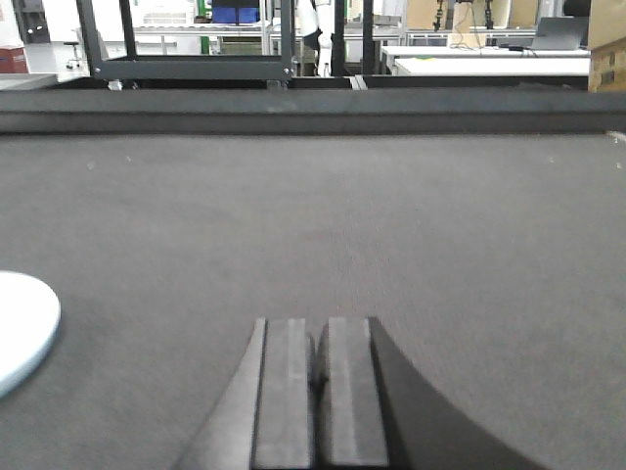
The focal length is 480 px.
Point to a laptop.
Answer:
[559,32]

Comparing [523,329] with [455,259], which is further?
[455,259]

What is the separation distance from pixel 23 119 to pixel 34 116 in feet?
0.09

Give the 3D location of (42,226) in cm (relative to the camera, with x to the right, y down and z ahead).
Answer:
(-31.8, 0.9, 57.4)

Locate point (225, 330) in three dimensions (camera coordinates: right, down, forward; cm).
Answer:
(-7.0, 9.0, 38.8)

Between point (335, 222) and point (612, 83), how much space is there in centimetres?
89.4

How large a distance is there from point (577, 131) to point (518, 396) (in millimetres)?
807

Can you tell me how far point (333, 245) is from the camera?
1.720ft

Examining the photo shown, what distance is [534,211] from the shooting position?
1.972 ft

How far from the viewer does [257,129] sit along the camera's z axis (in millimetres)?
958

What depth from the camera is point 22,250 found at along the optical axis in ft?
1.70

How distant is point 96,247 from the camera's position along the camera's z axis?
0.52 metres

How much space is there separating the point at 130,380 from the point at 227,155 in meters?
0.55

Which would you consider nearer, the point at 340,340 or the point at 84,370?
the point at 340,340

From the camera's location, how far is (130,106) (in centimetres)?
93.6

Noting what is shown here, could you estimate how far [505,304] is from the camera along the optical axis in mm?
417

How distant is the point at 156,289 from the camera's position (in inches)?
17.53
